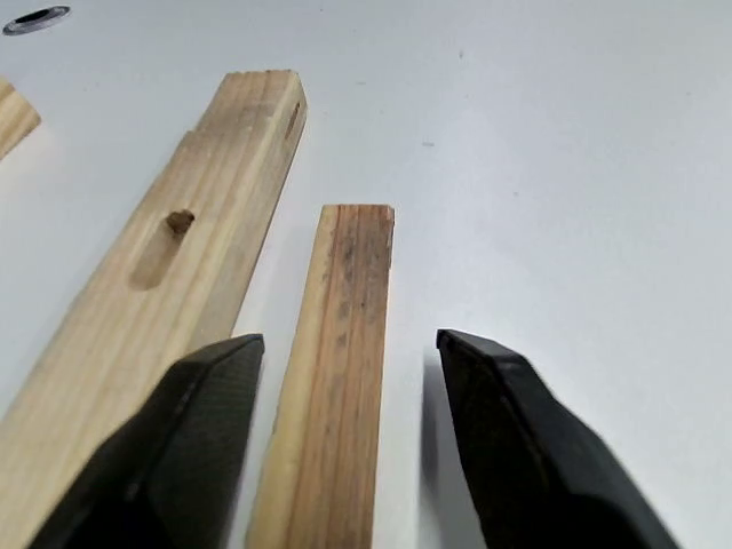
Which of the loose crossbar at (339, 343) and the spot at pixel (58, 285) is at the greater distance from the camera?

the spot at pixel (58, 285)

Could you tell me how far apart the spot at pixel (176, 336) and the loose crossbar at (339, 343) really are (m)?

around 0.045 meters

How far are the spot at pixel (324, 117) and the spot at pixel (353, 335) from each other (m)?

around 0.137 meters

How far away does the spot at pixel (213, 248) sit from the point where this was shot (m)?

around 0.111 meters

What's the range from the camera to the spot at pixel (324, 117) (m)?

around 0.183 meters

